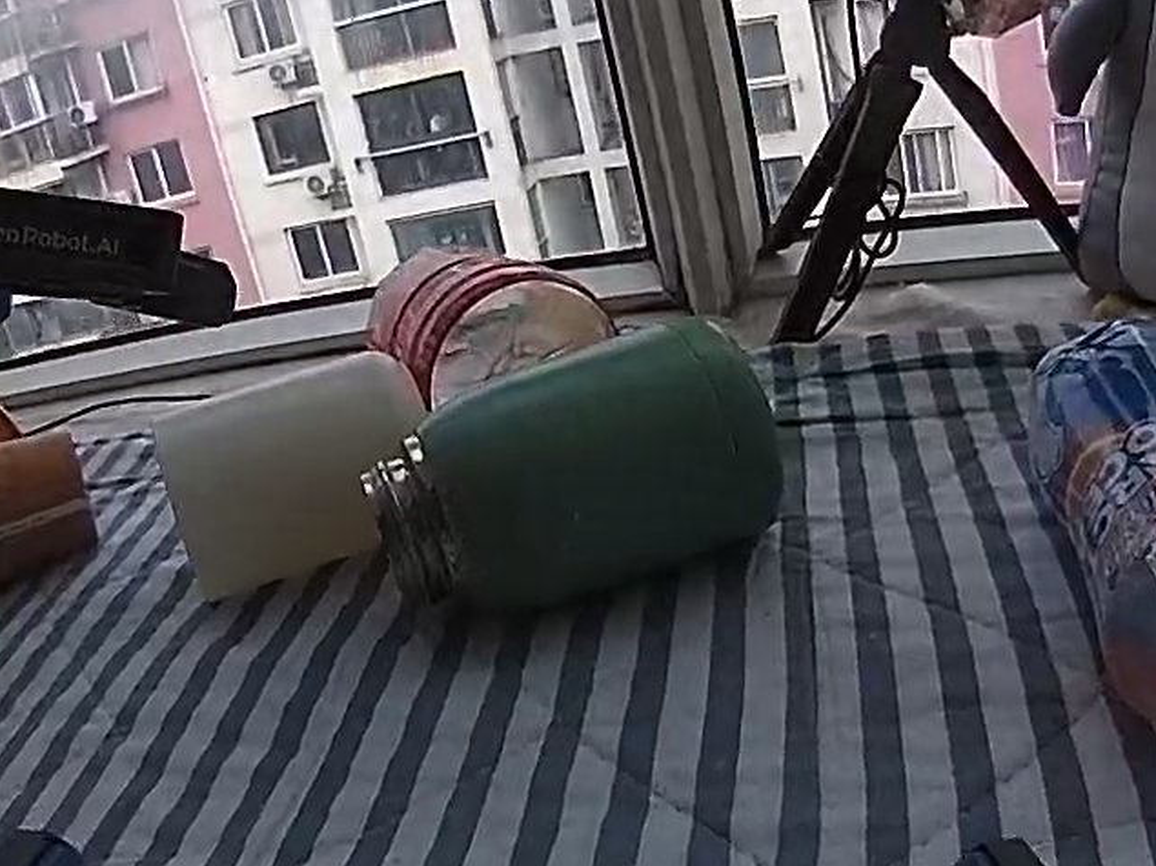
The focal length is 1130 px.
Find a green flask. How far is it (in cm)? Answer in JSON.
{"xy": [612, 463], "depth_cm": 33.8}
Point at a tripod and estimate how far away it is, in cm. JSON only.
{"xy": [845, 184], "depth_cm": 47.9}
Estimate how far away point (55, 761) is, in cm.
34.7
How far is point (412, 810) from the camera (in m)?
0.291
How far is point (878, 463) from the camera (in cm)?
40.0
